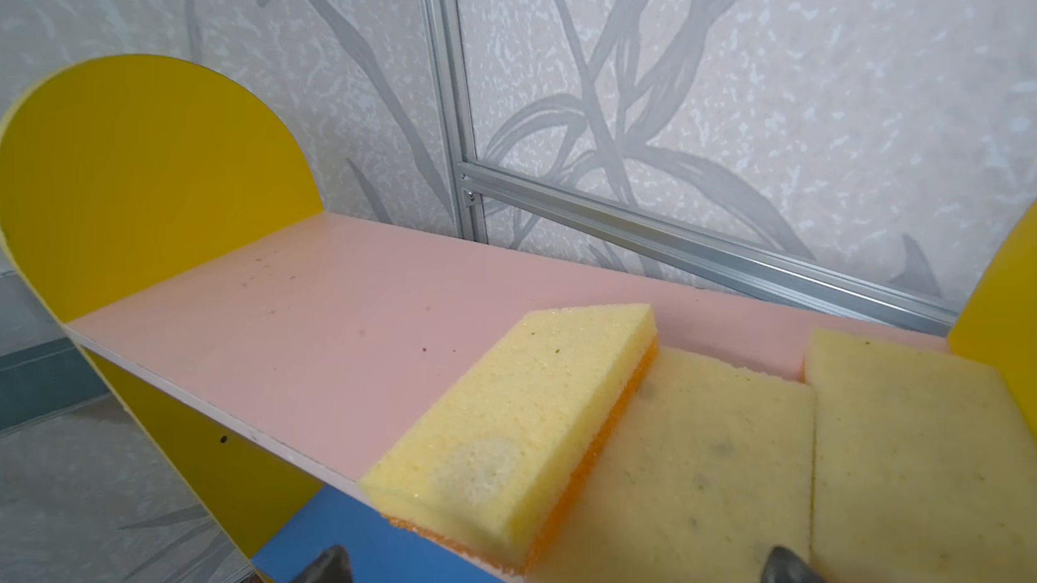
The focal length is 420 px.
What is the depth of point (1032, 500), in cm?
13.2
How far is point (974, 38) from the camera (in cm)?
23.6
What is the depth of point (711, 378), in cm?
18.0
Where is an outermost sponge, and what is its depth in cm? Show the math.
Pixel: (519, 425)
Opposite edges: (431, 538), (651, 309)
Apparent span = √((651 − 431)² + (538 − 309)²) = 318 px
Real span ≈ 11.9 cm
Depth = focal length × real span / apparent span = 420 × 11.9 / 318 = 15.7 cm
